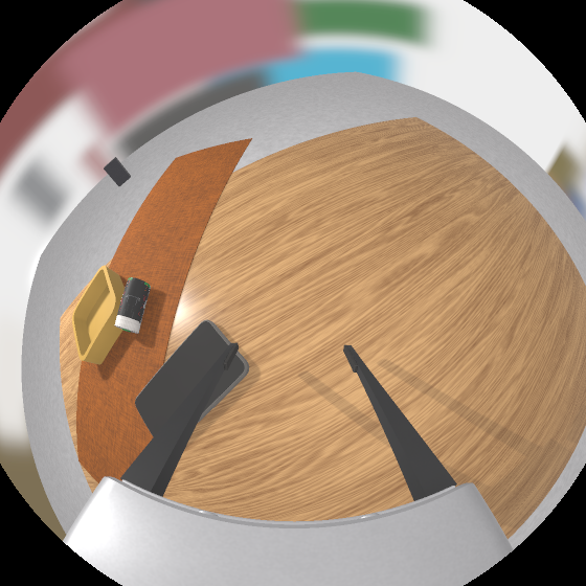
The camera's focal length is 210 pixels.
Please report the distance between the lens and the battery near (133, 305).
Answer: 19.3 cm
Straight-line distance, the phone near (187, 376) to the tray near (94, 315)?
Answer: 23.2 cm
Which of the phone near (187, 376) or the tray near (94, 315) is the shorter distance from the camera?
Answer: the phone
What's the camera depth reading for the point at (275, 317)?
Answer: 19.1 cm
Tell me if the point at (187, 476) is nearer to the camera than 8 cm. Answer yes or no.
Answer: no
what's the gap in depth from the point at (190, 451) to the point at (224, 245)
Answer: 8.6 cm
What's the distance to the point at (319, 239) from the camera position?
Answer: 21.7 cm
